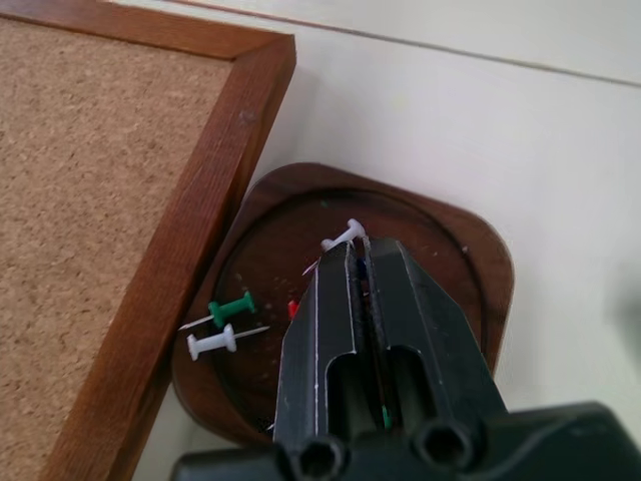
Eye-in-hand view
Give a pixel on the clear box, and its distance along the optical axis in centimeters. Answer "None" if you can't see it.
None
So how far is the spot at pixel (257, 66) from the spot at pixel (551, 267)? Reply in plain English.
approx 13.1cm
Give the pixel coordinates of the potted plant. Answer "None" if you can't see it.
None
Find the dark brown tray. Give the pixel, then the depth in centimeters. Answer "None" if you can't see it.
(472, 263), 12.9cm
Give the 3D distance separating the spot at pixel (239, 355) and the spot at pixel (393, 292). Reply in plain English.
About 6.3cm, straight-line.
